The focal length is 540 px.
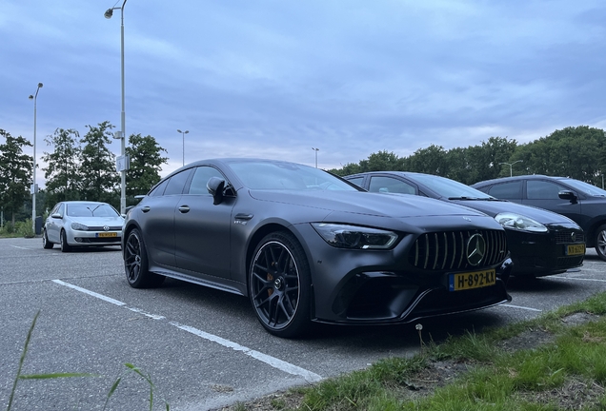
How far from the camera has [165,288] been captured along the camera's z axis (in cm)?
611

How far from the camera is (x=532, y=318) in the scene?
13.7 feet

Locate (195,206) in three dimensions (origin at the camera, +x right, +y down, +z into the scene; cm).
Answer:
(-99, 1, 495)

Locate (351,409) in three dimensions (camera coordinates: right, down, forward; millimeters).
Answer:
(207, 879, 2314)

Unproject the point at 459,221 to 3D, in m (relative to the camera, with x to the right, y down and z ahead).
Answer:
(1.07, 0.11, 3.69)

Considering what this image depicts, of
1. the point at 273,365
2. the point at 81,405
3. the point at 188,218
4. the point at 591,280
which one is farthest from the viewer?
the point at 591,280

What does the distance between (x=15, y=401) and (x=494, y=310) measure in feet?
12.0

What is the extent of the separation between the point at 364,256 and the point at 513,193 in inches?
260

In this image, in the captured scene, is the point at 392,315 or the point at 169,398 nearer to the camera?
the point at 169,398

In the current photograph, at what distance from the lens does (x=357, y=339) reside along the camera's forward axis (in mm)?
3760

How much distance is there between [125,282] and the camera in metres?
6.66

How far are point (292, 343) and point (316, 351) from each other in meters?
0.25

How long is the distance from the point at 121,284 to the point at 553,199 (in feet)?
22.6

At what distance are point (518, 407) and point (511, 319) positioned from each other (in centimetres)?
220

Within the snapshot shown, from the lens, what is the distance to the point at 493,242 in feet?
12.7

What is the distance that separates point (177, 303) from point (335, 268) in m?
2.38

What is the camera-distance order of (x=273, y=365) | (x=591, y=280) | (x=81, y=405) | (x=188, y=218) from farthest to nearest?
1. (x=591, y=280)
2. (x=188, y=218)
3. (x=273, y=365)
4. (x=81, y=405)

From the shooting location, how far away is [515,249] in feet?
18.1

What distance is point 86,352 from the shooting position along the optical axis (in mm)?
3447

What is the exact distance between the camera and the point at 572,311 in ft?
13.8

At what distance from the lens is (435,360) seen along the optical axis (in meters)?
3.01

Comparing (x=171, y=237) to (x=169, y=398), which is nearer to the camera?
(x=169, y=398)
